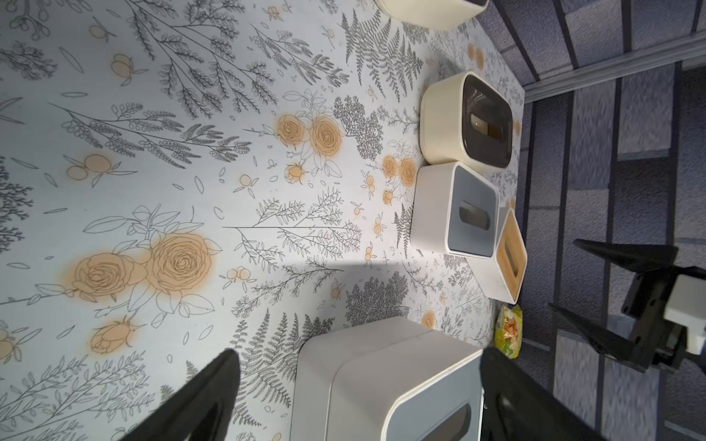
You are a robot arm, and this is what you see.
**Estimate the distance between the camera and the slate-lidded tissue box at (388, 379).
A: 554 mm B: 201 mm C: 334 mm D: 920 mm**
B

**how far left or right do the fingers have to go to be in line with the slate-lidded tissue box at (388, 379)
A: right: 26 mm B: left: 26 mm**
A

